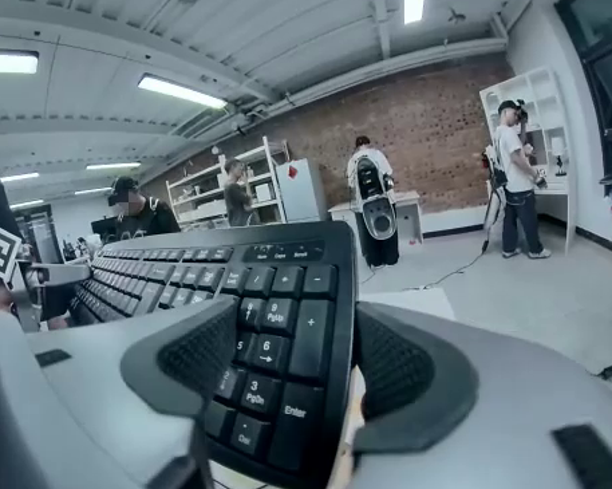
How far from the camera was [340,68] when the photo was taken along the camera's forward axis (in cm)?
242.3

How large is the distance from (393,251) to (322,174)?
1.696m

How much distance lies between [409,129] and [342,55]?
4.779ft

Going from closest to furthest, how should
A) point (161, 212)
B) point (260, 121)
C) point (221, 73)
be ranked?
1. point (161, 212)
2. point (221, 73)
3. point (260, 121)

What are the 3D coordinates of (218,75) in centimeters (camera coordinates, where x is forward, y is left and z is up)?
(174.4, 103.9, 196.3)

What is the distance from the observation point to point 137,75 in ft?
4.458

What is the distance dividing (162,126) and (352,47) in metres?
3.525

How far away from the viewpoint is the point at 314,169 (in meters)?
2.838

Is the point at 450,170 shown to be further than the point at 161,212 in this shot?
Yes

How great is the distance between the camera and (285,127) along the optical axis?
3136mm

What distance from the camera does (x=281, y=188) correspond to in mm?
2908

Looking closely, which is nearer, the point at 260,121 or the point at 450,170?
the point at 450,170

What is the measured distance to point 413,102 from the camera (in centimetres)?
228.4

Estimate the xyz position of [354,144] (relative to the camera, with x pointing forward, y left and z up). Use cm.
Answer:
(284.1, -77.2, 153.6)

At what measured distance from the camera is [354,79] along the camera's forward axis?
220.7 cm

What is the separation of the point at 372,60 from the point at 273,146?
2150 mm

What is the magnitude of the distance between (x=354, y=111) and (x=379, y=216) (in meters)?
1.798

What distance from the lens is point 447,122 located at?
7.262 feet

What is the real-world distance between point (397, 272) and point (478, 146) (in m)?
2.169

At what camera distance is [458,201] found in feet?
8.449

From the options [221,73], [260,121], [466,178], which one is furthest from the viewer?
[260,121]

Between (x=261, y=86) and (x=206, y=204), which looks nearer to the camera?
(x=261, y=86)

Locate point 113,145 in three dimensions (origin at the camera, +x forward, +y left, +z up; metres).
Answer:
(2.691, 3.842, 1.774)
